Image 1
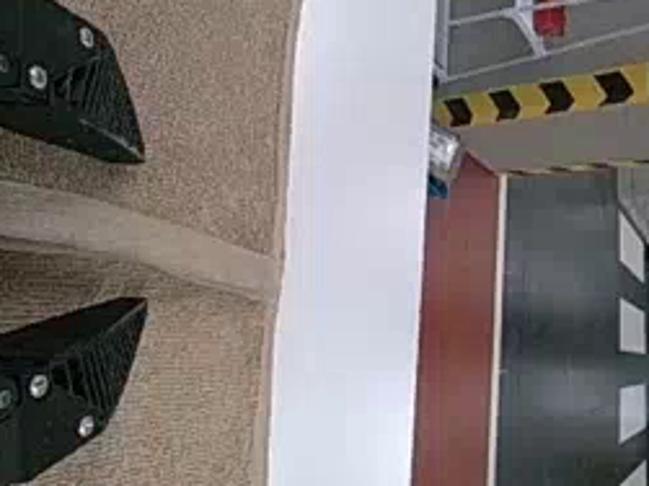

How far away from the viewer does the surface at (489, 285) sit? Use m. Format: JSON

{"result_m": 2.91}

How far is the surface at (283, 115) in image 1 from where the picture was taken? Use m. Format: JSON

{"result_m": 0.27}

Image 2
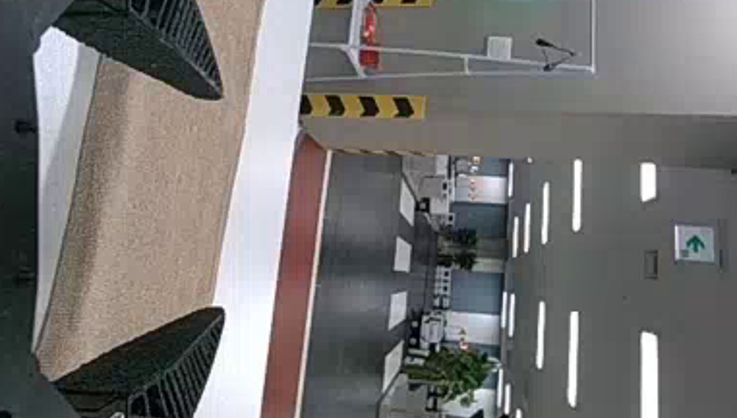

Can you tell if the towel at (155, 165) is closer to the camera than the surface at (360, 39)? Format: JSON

{"result": true}

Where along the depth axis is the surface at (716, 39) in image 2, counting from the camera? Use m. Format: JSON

{"result_m": 1.88}

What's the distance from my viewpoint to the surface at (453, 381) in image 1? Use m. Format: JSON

{"result_m": 2.56}

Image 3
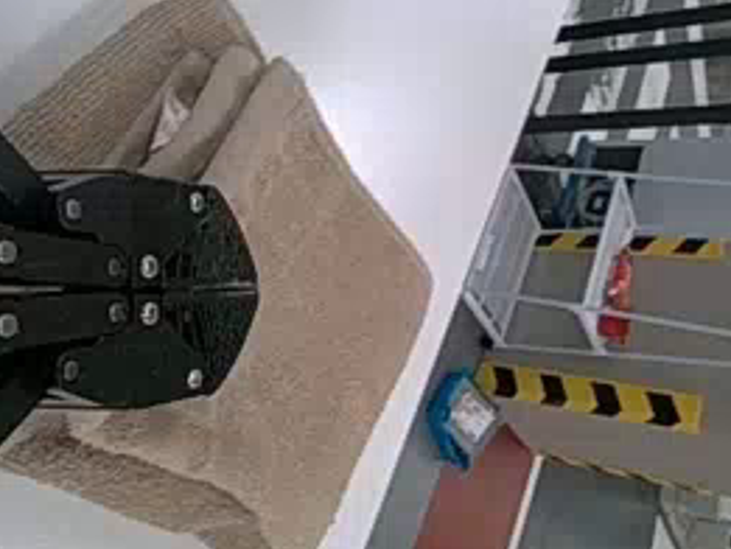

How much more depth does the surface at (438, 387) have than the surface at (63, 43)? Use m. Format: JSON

{"result_m": 1.80}

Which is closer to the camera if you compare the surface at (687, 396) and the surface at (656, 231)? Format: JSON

{"result": "surface at (687, 396)"}

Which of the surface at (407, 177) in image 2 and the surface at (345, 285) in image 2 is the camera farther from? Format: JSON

{"result": "surface at (407, 177) in image 2"}

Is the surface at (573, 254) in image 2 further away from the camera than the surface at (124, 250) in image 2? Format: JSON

{"result": true}

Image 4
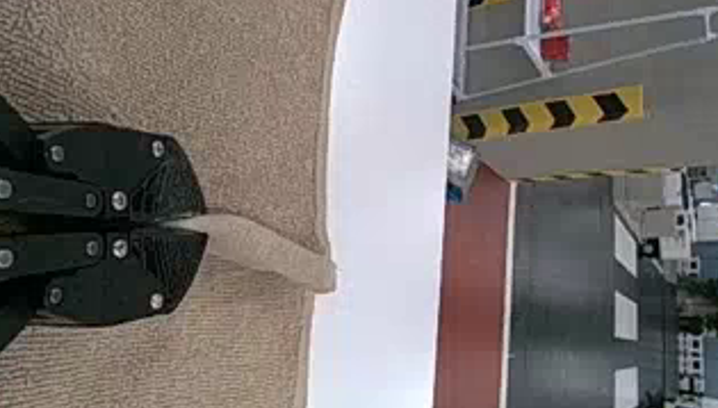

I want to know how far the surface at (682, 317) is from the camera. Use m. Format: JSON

{"result_m": 11.34}

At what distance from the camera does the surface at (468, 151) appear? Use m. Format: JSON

{"result_m": 2.07}

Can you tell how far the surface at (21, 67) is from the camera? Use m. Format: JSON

{"result_m": 0.17}

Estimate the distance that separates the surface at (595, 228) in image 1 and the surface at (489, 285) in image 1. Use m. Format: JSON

{"result_m": 2.56}

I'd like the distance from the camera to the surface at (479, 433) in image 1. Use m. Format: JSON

{"result_m": 2.78}

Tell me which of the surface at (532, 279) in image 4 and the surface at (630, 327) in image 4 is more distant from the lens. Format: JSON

{"result": "surface at (630, 327) in image 4"}

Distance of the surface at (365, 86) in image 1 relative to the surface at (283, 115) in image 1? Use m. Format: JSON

{"result_m": 0.11}

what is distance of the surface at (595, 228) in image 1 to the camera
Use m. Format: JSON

{"result_m": 4.92}

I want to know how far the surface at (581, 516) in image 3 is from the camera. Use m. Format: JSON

{"result_m": 3.48}

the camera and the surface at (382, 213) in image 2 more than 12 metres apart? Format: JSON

{"result": false}

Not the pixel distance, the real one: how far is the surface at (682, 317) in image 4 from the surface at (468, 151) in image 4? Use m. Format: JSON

{"result_m": 12.10}

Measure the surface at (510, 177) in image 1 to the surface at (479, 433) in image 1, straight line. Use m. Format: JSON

{"result_m": 1.42}

